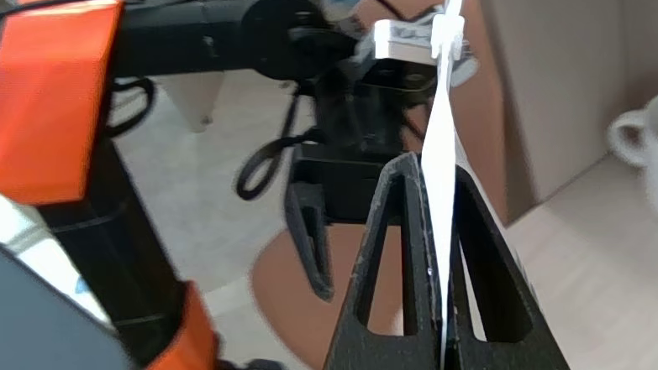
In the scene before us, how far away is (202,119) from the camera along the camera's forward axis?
7.618 ft

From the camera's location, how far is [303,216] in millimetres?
333

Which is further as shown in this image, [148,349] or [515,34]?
[148,349]

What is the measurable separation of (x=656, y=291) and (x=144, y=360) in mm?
455

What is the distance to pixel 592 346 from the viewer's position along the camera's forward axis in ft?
1.362

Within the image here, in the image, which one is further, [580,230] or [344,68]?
[580,230]

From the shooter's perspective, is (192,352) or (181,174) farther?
(181,174)

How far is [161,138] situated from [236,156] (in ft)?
1.911

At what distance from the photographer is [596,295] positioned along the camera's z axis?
1.446 feet

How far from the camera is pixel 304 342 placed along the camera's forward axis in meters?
0.960

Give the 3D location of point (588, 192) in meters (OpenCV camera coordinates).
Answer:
(0.254, 0.007, 0.511)

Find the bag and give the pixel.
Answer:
[440, 163]

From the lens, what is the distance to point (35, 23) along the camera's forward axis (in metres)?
0.365

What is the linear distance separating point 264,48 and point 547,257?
1.026ft

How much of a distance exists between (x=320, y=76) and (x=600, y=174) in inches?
12.42

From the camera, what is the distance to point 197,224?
1.851m

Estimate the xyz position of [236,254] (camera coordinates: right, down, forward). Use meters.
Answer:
(-0.274, 0.207, 1.648)

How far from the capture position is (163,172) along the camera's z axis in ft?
7.345
